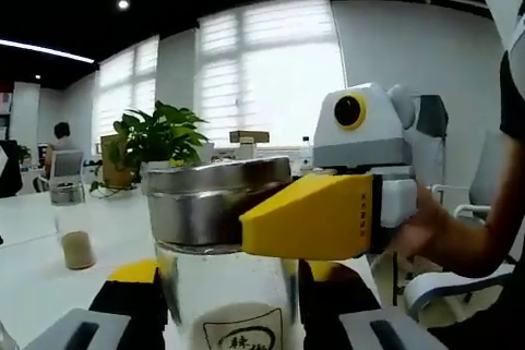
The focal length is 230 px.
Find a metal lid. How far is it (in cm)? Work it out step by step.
Position in the image: (198, 203)
Opposite edges: (216, 164), (224, 243)
Apparent span = sqrt((224 - 216)^2 + (243 - 164)^2) = 79 px
True span ≈ 2.5 cm
Distance from the camera = focal length * true span / apparent span = 230 * 2.5 / 79 = 7.3 cm
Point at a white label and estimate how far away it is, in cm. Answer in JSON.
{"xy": [246, 347], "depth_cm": 6.8}
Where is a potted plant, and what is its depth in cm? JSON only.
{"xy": [166, 135], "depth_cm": 79.4}
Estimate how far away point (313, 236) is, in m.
0.055
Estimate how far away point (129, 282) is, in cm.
8.1
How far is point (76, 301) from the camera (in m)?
0.176
